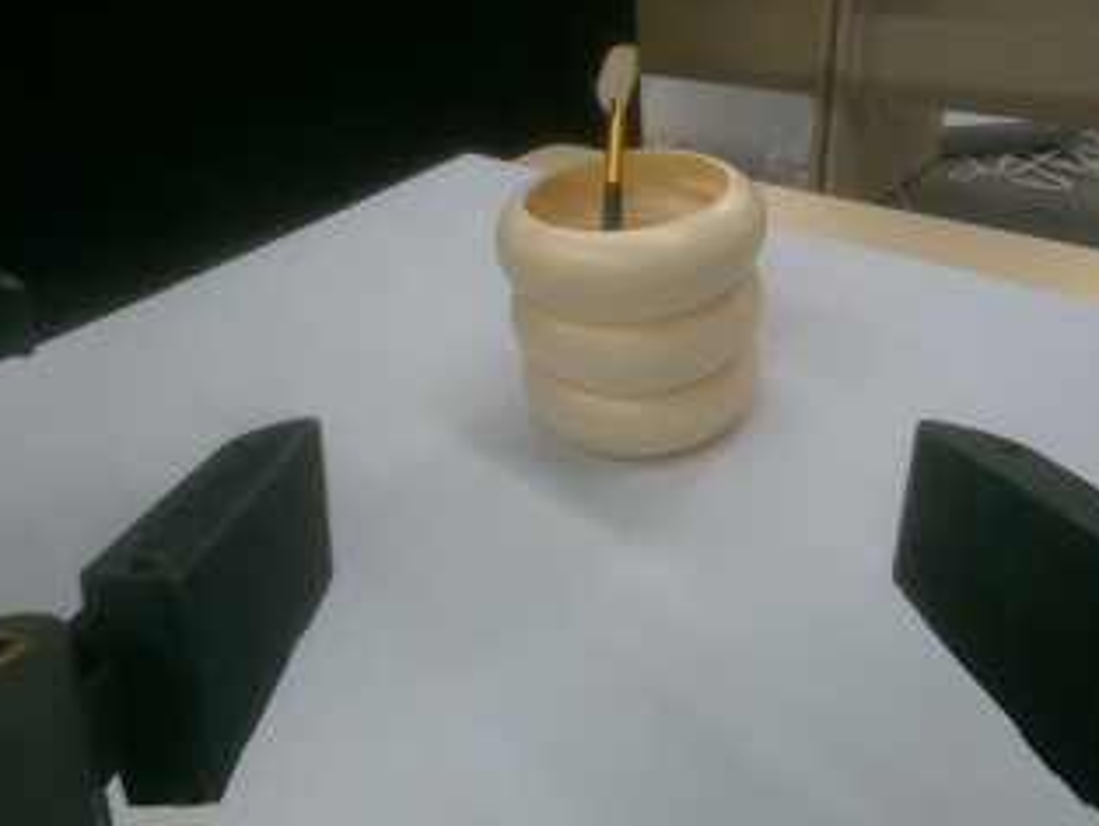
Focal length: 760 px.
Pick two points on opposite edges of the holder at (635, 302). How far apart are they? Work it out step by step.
True size ~ 12.9 cm
Opposite edges: (631, 152), (631, 453)
Apparent size = 453 - 152 = 301 px
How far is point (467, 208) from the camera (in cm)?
55.3
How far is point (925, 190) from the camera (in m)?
2.119
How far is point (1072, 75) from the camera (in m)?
1.450
